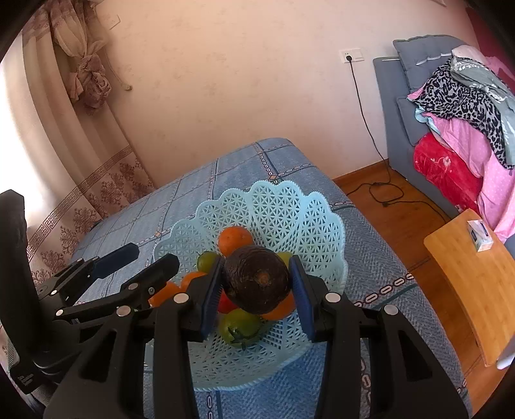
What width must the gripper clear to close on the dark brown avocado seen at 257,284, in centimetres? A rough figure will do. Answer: Something like 4 cm.
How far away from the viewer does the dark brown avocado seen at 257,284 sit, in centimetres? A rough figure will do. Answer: Close to 10 cm.
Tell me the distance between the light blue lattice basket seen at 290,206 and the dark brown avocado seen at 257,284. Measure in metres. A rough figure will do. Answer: ~0.12 m
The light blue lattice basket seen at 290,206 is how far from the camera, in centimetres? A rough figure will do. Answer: Depth: 21 cm.
